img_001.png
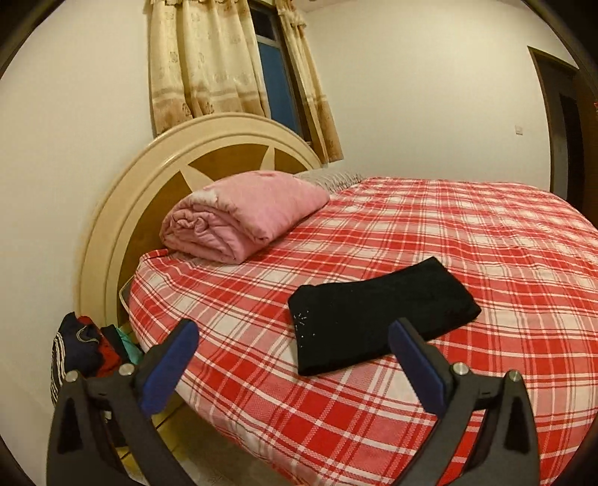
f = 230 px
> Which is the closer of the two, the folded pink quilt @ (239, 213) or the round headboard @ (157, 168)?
The folded pink quilt.
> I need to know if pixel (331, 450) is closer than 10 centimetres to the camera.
No.
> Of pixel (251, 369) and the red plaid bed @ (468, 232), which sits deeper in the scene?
The red plaid bed @ (468, 232).
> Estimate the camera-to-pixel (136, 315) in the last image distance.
48.7 centimetres.
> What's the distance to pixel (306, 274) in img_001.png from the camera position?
49.9 centimetres.
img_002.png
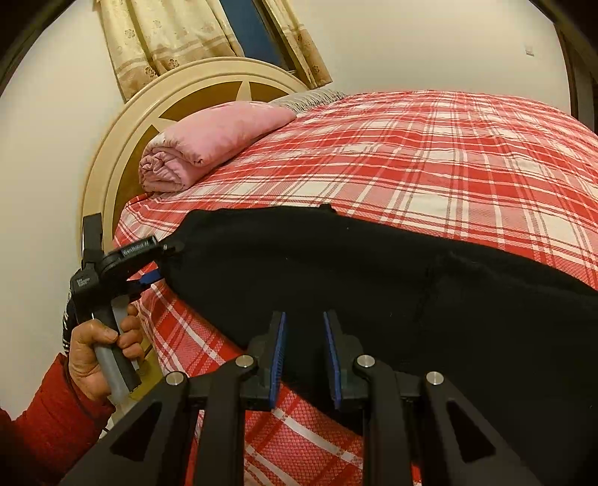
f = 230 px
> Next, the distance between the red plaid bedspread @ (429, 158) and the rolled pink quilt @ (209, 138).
57.7 centimetres.
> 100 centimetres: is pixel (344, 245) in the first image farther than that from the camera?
No.
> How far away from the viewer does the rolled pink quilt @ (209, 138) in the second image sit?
57.1 centimetres.
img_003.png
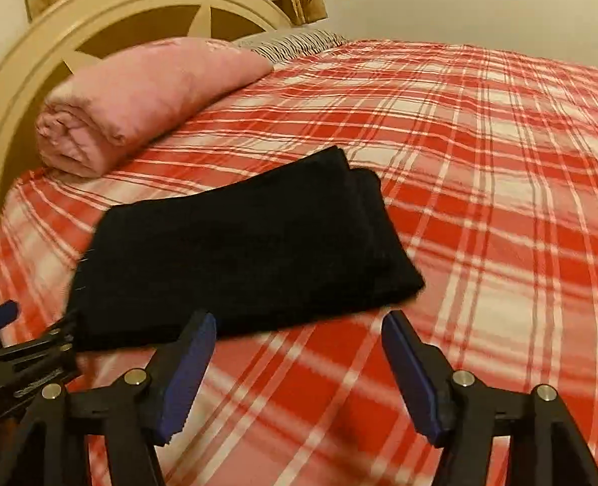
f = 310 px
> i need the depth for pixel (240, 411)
16.2 centimetres.
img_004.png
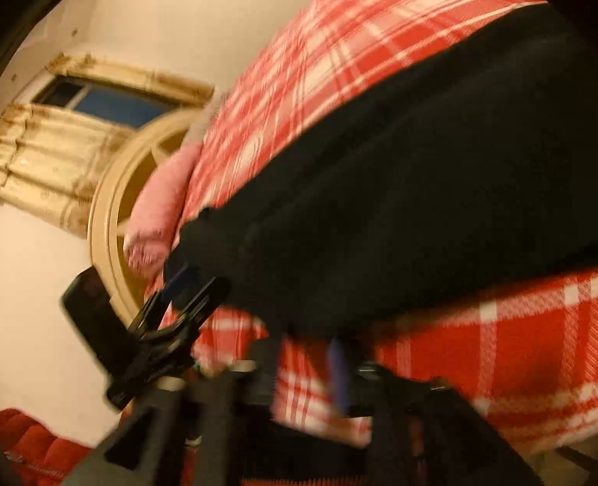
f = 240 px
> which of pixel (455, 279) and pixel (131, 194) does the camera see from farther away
Pixel (131, 194).
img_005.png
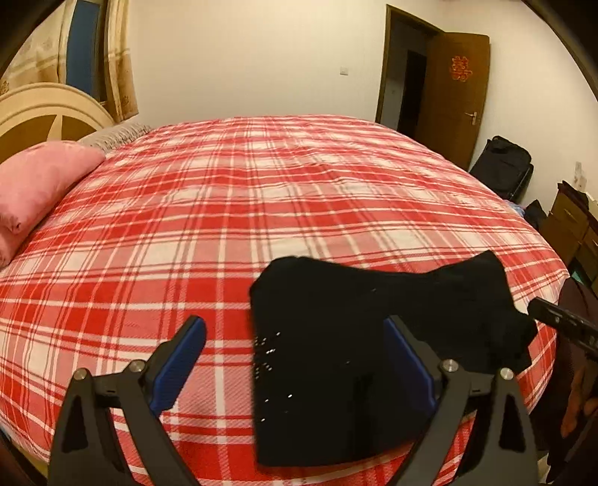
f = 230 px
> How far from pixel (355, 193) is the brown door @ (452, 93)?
275.1 centimetres.
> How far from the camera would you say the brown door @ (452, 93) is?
163.3 centimetres.
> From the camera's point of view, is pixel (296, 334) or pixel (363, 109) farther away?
Pixel (363, 109).
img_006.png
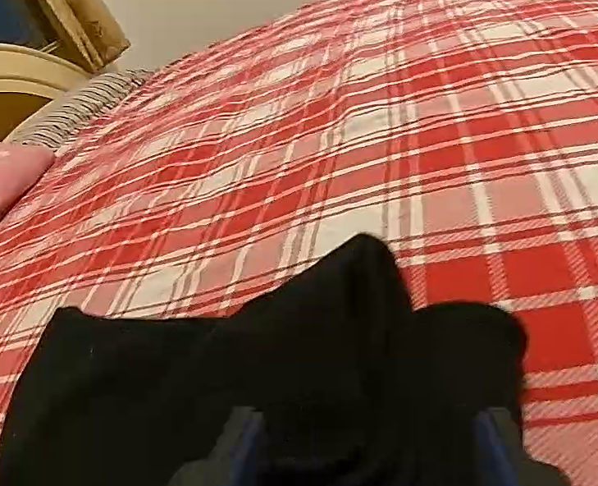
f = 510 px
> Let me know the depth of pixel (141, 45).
192.6 centimetres.
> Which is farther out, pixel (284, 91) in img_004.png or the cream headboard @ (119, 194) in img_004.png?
The cream headboard @ (119, 194) in img_004.png.
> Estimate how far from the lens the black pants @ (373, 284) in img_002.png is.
16.4 centimetres.
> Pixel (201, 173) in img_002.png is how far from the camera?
61.4 centimetres.
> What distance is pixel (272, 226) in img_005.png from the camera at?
32.0 centimetres.
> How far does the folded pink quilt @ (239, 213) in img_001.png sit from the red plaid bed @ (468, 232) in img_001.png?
66.0 centimetres.
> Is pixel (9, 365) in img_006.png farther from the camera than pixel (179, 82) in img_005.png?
No.
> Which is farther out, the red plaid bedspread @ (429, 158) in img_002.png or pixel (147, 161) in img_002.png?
Pixel (147, 161) in img_002.png.
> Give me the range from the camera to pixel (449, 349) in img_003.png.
16.6 centimetres.
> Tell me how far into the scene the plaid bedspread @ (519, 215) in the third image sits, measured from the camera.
23.2 centimetres.
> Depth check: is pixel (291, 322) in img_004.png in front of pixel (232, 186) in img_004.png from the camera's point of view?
Yes.
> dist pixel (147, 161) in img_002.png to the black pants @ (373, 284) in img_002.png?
81.6 centimetres.
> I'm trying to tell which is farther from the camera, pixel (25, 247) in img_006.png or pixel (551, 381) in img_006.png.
Pixel (25, 247) in img_006.png.
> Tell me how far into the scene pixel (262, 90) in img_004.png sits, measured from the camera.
45.3 centimetres.
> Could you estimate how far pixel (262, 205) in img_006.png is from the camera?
41.4 centimetres.
